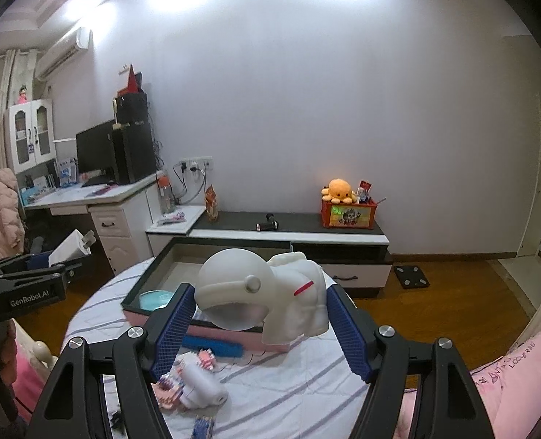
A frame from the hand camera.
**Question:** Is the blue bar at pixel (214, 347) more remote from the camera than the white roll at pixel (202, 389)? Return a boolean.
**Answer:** True

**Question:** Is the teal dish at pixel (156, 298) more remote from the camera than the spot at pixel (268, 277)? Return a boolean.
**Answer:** True

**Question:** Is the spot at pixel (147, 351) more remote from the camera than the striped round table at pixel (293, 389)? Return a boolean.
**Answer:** False

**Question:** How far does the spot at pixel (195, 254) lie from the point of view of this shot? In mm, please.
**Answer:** 502 mm.

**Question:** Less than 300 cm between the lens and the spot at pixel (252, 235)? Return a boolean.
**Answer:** True

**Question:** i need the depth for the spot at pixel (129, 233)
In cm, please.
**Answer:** 109 cm.

